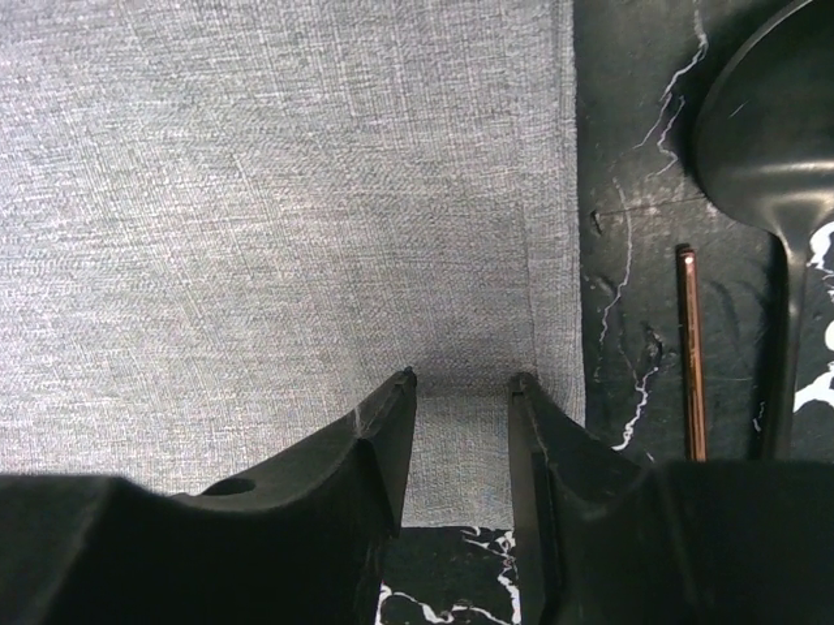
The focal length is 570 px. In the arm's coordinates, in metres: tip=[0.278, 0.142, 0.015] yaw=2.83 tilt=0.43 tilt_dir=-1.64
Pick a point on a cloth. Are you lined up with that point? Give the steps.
Cloth: pixel (257, 220)
Going straight down, the gripper lands at: (458, 379)
Gap right in the image ≈ -0.046 m
Gap up in the image ≈ 0.043 m
Image right, in the arm's axes = (cos(yaw), sin(yaw)) = (cos(2.83), sin(2.83)) = (-0.952, 0.307)
Image up, in the arm's axes = (-sin(yaw), cos(yaw)) = (-0.307, -0.952)
Move = gap right · image right + gap up · image up = -0.046 · (-0.952, 0.307) + 0.043 · (-0.307, -0.952) = (0.031, -0.055) m
Target = tip + move = (0.278, 0.142) + (0.031, -0.055) = (0.309, 0.087) m
Distance to move = √(0.031² + (-0.055)²) = 0.063 m
Lined up (within 0.02 m)? 0.063 ≥ 0.02, so no
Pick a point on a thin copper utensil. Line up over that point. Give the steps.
Thin copper utensil: pixel (687, 257)
Going straight down, the gripper lands at: (458, 379)
Gap right in the image ≈ 0.056 m
Gap up in the image ≈ 0.036 m
Image right, in the arm's axes = (cos(yaw), sin(yaw)) = (cos(2.83), sin(2.83)) = (-0.952, 0.307)
Image up, in the arm's axes = (-sin(yaw), cos(yaw)) = (-0.307, -0.952)
Move = gap right · image right + gap up · image up = 0.056 · (-0.952, 0.307) + 0.036 · (-0.307, -0.952) = (-0.064, -0.017) m
Target = tip + move = (0.278, 0.142) + (-0.064, -0.017) = (0.214, 0.125) m
Distance to move = √((-0.064)² + (-0.017)²) = 0.066 m
Lined up before moving (within 0.02 m)? 0.066 ≥ 0.02, so no
